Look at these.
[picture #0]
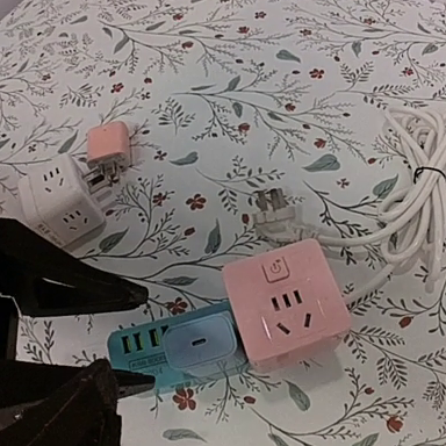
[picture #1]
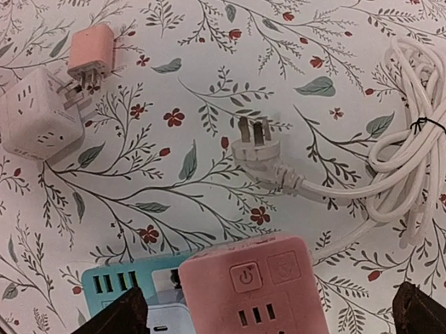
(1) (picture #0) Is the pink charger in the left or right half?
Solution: right
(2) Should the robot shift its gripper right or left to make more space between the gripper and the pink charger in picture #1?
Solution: right
